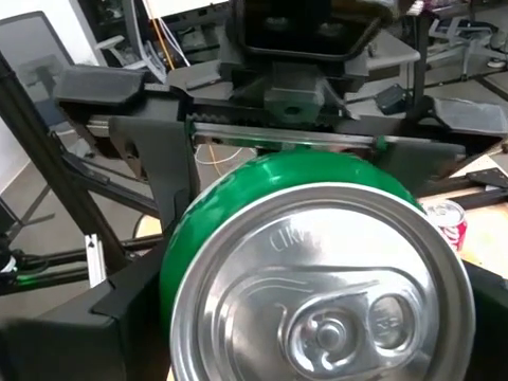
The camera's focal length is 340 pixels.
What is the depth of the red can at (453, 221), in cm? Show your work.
Real size ≈ 5.8 cm
Endpoints: (436, 201), (465, 236)
Size in the image = √((465 − 436)² + (236 − 201)²) = 45 px
Depth = focal length × real size / size in the image = 340 × 5.8 / 45 = 43.8 cm
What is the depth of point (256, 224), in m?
0.071
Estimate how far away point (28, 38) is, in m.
2.572
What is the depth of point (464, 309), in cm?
7.1
